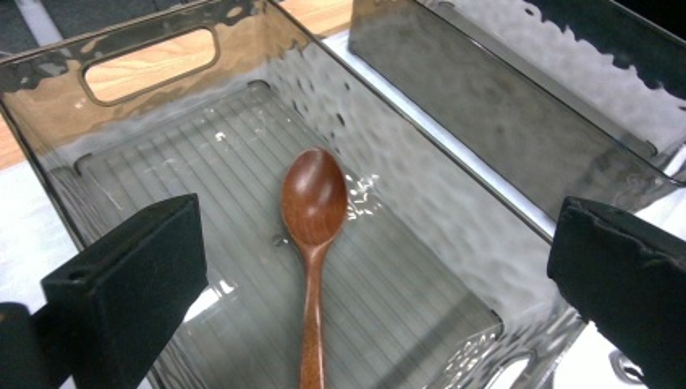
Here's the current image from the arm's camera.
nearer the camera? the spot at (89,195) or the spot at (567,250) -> the spot at (567,250)
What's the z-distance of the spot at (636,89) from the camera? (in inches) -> approx. 11.7 inches
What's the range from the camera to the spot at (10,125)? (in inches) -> approx. 6.0 inches
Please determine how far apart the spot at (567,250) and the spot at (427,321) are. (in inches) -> approx. 5.7 inches
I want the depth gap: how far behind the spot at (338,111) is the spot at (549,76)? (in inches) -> approx. 4.4 inches
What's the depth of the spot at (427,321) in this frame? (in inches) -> approx. 8.1 inches
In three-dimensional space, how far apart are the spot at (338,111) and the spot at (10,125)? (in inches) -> approx. 6.5 inches
